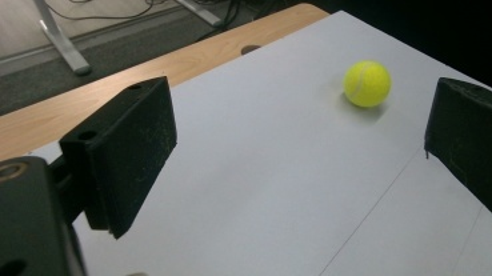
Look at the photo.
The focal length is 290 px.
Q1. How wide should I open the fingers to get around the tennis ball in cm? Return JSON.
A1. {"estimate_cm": 6.3}

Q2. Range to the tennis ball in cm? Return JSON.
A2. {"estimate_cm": 39.0}

